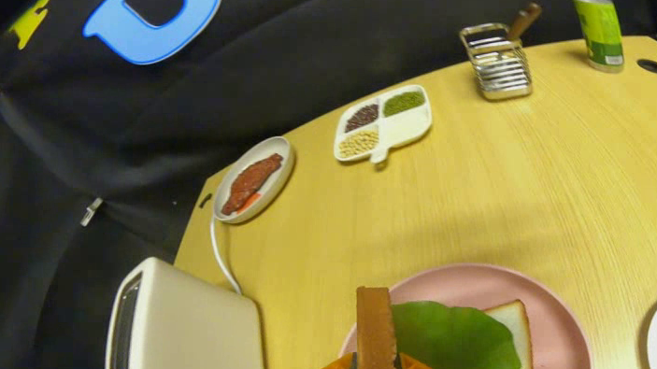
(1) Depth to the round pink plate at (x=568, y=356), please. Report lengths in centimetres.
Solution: roughly 12.8 centimetres
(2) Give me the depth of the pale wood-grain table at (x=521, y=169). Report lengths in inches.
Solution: roughly 10.7 inches
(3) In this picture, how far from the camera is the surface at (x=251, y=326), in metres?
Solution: roughly 0.296 metres
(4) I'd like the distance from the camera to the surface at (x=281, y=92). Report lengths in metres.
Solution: roughly 0.617 metres
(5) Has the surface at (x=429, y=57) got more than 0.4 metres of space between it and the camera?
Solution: yes
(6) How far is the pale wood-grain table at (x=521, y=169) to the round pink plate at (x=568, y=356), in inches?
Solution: roughly 8.4 inches
